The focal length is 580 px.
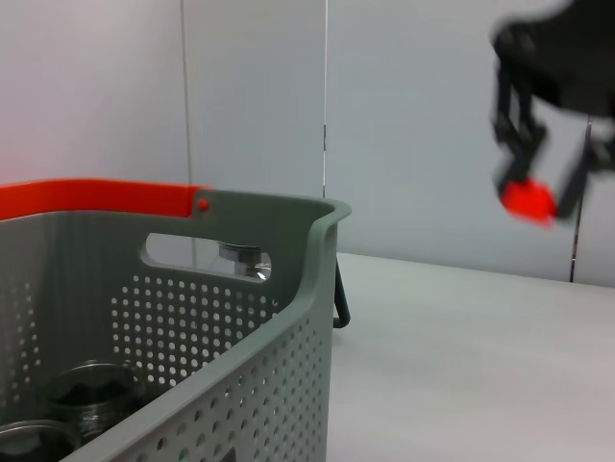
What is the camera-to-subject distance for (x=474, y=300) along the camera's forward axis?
2.435 feet

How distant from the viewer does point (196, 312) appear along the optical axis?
0.436 meters

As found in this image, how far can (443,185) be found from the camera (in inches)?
34.67

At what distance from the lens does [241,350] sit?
237 millimetres

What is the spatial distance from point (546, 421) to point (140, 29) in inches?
19.00

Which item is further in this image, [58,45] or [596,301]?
[596,301]

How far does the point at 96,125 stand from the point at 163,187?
12.4cm

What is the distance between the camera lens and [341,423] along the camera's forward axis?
18.27 inches

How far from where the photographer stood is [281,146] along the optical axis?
973mm

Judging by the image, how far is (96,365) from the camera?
0.456 metres

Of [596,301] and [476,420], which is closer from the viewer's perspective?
[476,420]

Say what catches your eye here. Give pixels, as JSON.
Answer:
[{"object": "red block", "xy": [528, 198]}]

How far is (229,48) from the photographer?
973 mm

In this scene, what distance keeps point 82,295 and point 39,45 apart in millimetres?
192

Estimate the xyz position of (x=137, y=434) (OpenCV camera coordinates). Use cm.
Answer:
(-5.0, 6.1, 18.0)

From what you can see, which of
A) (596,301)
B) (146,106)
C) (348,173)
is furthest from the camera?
(348,173)

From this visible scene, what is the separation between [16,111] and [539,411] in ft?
1.549

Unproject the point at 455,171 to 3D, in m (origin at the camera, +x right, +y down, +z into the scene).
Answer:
(0.229, -0.093, 0.869)
